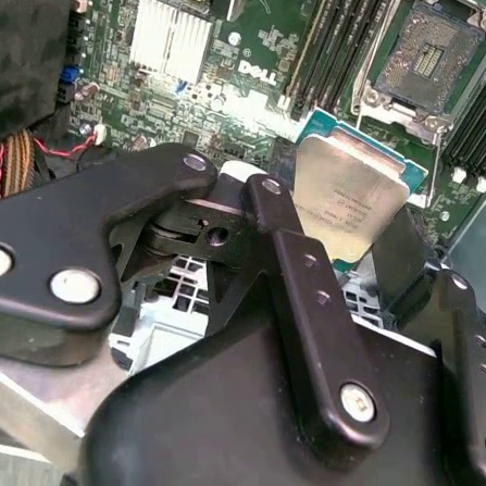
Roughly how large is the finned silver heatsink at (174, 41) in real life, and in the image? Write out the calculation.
Physical span ≈ 4.4 cm
Endpoints: (135, 29), (204, 51)
Apparent span = √((204 - 135)² + (51 - 29)²) = 72 px
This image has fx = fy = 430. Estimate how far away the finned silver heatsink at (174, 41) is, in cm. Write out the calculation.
Distance = focal length × physical span / apparent span = 430 × 4.4 / 72 = 26.3 cm
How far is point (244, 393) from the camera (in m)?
0.061
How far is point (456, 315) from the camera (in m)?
0.100
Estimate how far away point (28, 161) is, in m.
0.257
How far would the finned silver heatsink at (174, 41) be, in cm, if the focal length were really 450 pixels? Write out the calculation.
Distance = focal length × physical span / apparent span = 450 × 4.4 / 72 = 27.5 cm
